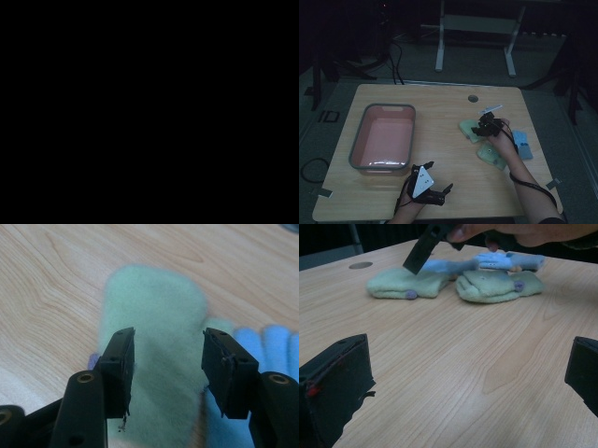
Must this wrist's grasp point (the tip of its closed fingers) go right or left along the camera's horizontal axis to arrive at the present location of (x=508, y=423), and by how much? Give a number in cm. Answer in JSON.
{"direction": "right", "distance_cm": 3.0}

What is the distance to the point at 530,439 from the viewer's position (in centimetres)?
12.6

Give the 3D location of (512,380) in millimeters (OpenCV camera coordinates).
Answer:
(52, 36, 164)

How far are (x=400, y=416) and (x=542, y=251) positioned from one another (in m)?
0.486

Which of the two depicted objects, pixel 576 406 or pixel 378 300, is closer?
pixel 576 406

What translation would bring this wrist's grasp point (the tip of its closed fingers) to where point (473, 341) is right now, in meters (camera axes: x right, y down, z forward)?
(0.015, -0.002, 0.095)

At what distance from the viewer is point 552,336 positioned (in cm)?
20.7

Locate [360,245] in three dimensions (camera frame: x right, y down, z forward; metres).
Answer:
(-0.611, -0.631, 1.399)

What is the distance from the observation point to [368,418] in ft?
0.471

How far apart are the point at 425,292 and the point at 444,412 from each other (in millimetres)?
184

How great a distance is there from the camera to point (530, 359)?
0.184 m

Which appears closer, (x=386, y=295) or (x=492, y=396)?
(x=492, y=396)

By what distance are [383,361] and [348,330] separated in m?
0.078

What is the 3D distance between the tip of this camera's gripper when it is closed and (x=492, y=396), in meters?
0.060

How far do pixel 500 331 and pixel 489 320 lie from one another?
0.025 meters

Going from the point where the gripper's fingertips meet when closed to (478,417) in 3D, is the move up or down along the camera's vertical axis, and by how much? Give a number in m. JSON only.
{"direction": "down", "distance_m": 0.049}

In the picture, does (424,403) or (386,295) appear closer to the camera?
(424,403)

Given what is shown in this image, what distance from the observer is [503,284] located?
0.868 ft

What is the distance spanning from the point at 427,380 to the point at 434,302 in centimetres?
13.8

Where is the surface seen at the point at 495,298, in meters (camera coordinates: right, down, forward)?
(0.060, -0.048, 0.264)

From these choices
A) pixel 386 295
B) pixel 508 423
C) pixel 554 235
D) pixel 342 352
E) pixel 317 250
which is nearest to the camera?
pixel 342 352

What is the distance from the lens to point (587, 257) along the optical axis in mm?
417

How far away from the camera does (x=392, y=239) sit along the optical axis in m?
1.295

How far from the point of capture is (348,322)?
0.820ft

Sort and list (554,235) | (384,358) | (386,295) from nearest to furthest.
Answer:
(384,358) < (554,235) < (386,295)

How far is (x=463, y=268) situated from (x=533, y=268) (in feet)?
0.405

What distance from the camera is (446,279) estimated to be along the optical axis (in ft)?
1.037
